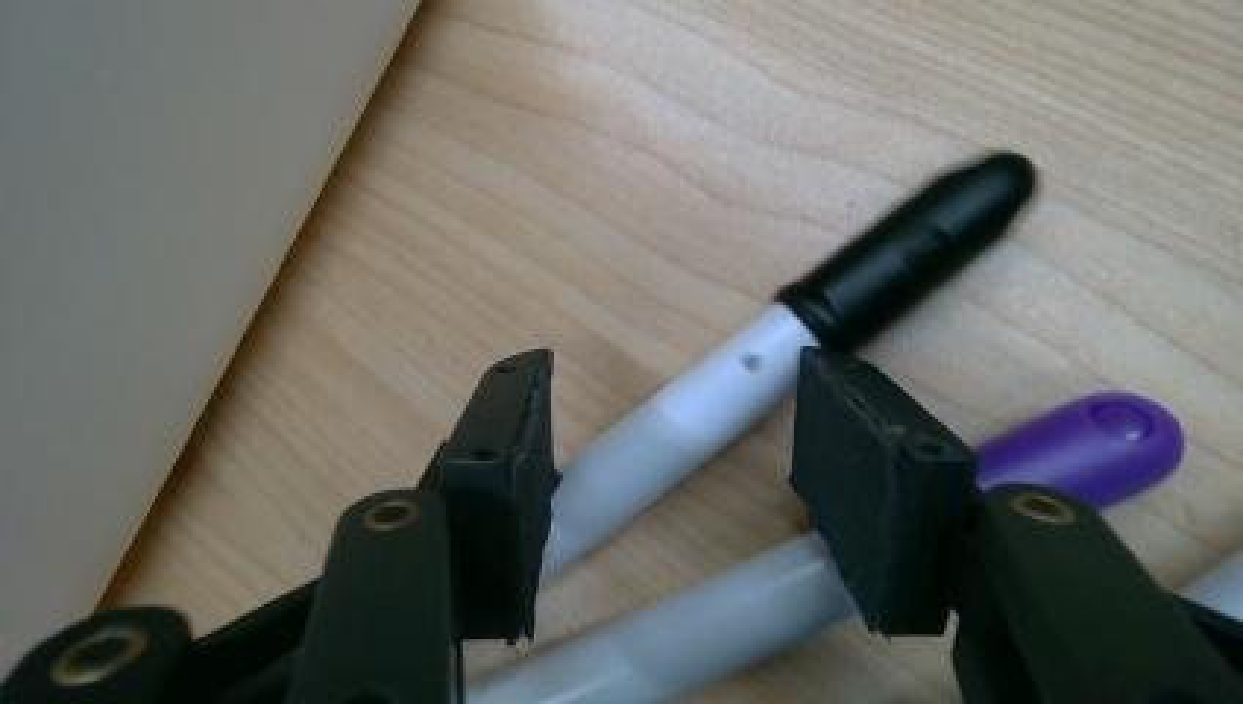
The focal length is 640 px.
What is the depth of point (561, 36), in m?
0.139
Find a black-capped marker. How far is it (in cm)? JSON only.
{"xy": [910, 250], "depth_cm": 11.0}
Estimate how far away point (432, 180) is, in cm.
13.7
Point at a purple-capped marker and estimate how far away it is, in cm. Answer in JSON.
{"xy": [1092, 441], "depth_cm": 9.8}
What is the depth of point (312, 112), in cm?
12.4
